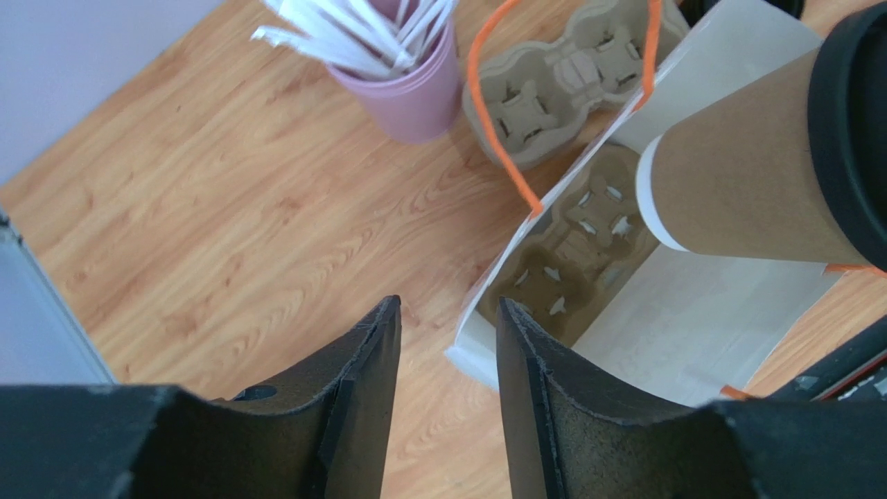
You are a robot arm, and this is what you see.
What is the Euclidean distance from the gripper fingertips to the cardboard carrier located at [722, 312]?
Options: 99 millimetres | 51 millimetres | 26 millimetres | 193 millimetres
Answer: 193 millimetres
